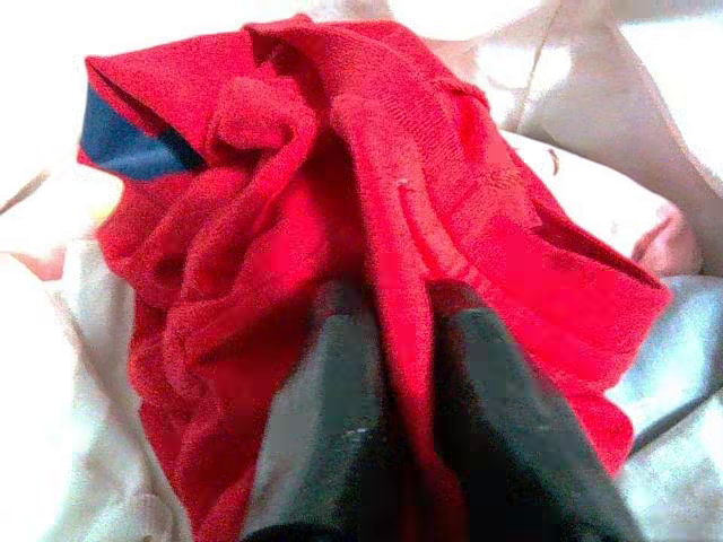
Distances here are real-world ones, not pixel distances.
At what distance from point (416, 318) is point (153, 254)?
0.079 m

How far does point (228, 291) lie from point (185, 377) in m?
0.022

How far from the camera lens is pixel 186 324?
97 millimetres

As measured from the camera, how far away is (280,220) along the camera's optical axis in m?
0.095

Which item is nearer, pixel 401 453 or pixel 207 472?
pixel 401 453

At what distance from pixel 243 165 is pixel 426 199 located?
0.142 feet

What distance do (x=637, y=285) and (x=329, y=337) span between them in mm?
78

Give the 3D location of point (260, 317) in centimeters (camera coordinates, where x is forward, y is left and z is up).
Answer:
(9.1, 2.0, -1.0)

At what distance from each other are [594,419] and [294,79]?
0.340 ft

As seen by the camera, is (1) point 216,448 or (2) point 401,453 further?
(1) point 216,448

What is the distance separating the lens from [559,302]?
0.342ft

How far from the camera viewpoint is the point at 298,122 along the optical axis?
94mm

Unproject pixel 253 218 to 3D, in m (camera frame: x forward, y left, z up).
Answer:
(0.096, 0.023, 0.010)

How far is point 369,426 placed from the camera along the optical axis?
0.179ft

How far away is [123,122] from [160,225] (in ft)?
0.105

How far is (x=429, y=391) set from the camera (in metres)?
0.065

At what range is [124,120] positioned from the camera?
12.2 cm

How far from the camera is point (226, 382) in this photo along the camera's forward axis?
92 mm

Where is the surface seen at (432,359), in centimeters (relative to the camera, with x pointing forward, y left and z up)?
(6.7, -1.0, -1.4)

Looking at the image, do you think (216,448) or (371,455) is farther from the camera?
(216,448)

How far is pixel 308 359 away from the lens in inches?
2.45
